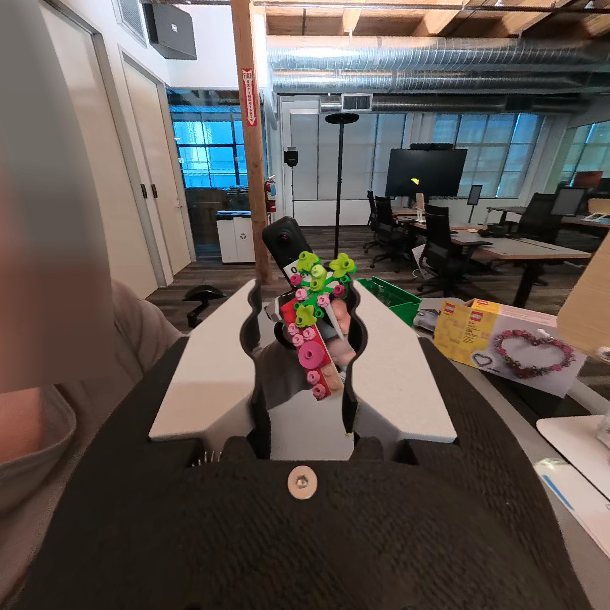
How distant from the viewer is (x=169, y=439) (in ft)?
0.203

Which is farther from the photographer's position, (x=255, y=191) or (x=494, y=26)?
(x=494, y=26)

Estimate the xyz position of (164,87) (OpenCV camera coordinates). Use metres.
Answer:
(-1.818, -2.808, 3.309)

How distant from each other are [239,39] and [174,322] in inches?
105.35

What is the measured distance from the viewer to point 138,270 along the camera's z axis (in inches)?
111.05

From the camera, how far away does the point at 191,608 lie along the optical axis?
37mm

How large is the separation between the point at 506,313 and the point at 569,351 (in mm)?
112

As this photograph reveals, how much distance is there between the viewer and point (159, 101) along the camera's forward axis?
333.6 cm

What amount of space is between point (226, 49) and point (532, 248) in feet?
14.231

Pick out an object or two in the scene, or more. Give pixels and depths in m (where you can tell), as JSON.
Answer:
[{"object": "lego box", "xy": [501, 340], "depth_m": 0.526}, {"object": "counter", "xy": [492, 397]}]

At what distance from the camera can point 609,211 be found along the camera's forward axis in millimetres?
3411

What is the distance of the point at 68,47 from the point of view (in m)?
1.987

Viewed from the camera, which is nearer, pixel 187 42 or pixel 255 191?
pixel 255 191

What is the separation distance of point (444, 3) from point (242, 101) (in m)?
3.067

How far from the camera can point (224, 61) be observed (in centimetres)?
344.5

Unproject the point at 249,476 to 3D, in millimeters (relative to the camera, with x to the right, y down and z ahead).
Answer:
(-11, 34, 51)

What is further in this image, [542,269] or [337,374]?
[542,269]

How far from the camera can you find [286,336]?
242mm
